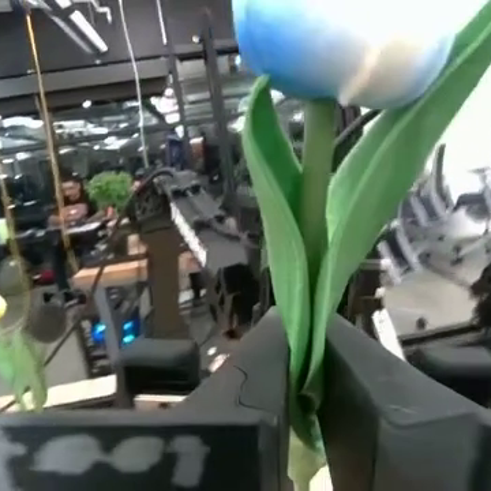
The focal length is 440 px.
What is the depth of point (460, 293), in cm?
316.1
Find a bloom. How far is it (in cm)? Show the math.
Pixel: (348, 49)
Edge pixels: (240, 54), (449, 54)
Span in pixels = 449 - 240 = 209 px
True span ≈ 3.7 cm
Distance = focal length × true span / span in pixels = 440 × 3.7 / 209 = 7.8 cm
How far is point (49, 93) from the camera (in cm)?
415.8
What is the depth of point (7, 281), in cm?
407.2
